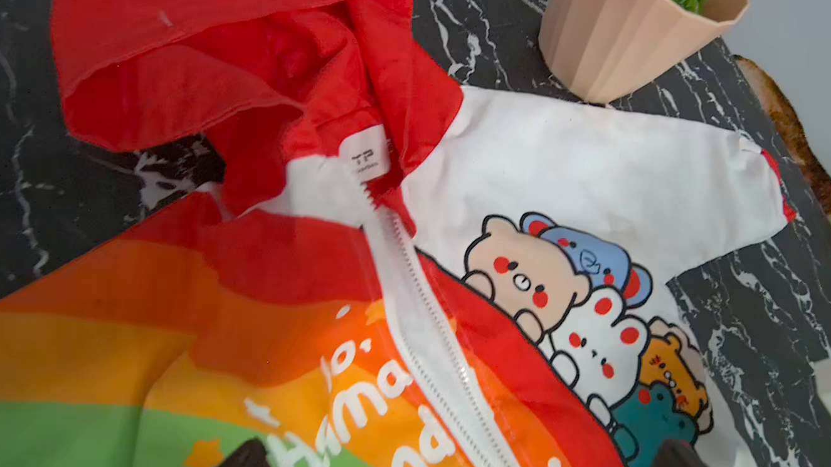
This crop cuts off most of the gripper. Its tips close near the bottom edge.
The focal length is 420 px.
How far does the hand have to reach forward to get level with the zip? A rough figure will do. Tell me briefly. About 13 cm, forward only.
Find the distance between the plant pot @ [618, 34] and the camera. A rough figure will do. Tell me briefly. Estimated at 32 cm.
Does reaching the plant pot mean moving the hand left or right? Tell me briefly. It's right for the plant pot.
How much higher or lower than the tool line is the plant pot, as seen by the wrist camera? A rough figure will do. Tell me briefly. I'd say 7 cm up.
